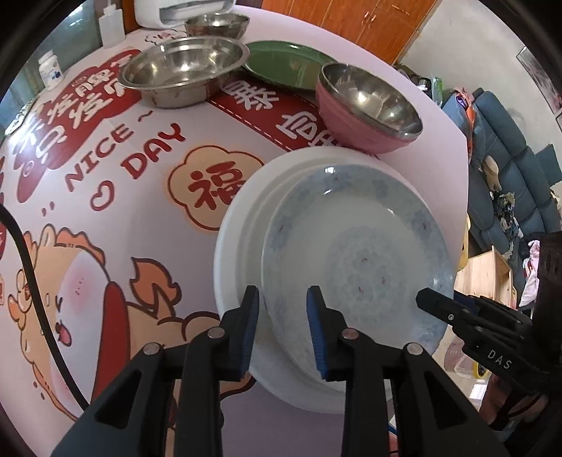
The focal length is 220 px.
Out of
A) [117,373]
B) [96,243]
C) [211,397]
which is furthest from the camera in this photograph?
[96,243]

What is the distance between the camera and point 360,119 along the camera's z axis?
0.151 meters

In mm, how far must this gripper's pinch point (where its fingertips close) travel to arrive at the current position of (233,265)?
34

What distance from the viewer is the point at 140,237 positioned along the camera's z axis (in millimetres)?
143

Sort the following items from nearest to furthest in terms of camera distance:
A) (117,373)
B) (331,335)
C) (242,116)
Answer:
(331,335) → (117,373) → (242,116)

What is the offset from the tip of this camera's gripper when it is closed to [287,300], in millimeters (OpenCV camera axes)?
(5, 5, 4)

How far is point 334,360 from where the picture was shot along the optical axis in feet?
0.223

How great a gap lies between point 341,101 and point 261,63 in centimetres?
17.6

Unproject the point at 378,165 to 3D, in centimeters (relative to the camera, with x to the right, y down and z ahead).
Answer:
(9.9, -7.3, 19.2)

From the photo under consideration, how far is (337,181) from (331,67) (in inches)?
5.30

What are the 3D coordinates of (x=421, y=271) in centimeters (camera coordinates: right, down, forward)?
(13.2, 3.1, 16.8)

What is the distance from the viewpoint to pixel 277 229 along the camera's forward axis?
142 mm

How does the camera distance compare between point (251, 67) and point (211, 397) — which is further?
point (251, 67)

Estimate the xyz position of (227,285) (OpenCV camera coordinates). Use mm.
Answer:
(-33, 29, 130)

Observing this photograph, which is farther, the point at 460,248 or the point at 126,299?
the point at 460,248

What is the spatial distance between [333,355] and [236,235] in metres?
0.097

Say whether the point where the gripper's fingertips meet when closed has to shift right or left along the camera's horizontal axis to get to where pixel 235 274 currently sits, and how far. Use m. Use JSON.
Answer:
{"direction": "left", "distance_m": 0.027}

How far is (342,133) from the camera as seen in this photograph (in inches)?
7.17

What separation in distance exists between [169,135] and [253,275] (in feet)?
0.526

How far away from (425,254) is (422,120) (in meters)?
0.321

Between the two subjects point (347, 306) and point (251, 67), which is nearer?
point (347, 306)

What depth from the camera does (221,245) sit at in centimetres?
13.7

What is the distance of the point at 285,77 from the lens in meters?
0.239

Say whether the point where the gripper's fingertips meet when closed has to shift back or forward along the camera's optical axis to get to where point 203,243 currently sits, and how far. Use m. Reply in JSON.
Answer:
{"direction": "forward", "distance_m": 0.023}

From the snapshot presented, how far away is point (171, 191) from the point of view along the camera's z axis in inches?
6.29

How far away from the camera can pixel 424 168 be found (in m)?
0.249

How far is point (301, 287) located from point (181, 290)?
0.085 m
